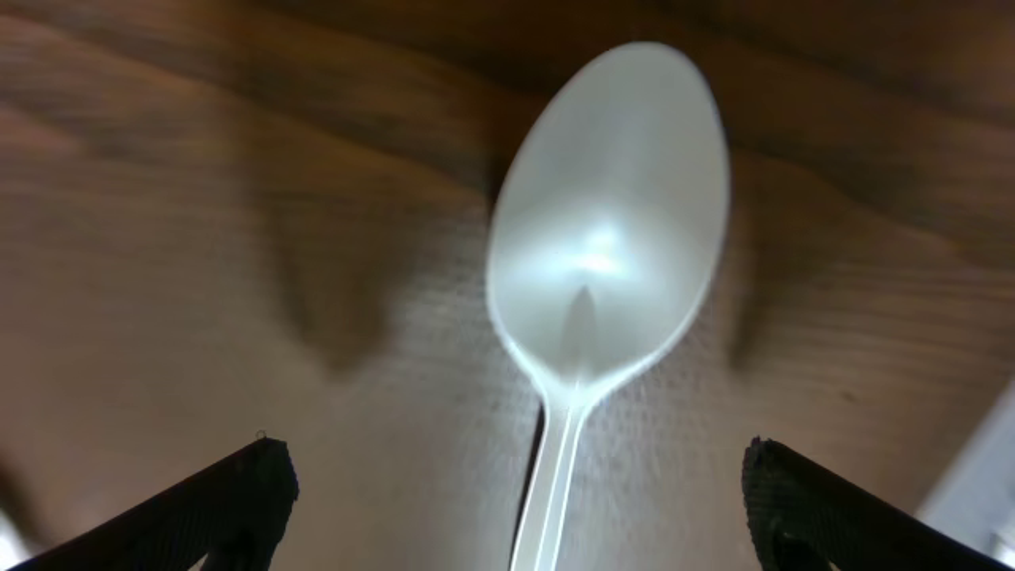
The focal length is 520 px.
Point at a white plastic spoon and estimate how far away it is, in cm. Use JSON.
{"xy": [614, 195], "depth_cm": 7.8}
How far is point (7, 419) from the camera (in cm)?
12.0
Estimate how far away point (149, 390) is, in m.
0.115
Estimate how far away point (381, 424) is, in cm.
11.6
